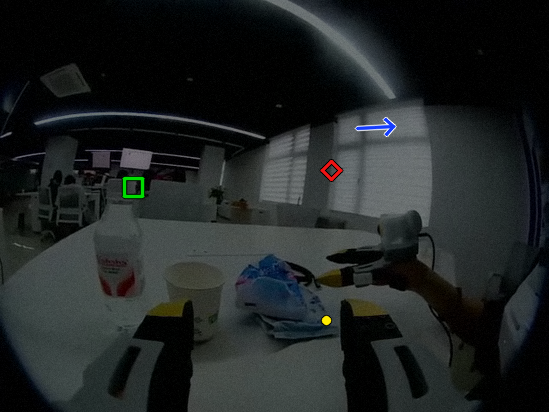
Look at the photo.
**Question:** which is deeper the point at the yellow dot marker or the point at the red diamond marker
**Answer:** point at the red diamond marker

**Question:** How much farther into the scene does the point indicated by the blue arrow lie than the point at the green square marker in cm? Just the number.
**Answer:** 188.4

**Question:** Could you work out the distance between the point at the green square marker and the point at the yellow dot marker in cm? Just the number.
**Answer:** 29.9

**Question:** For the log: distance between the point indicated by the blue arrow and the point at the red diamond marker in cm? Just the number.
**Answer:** 138.7

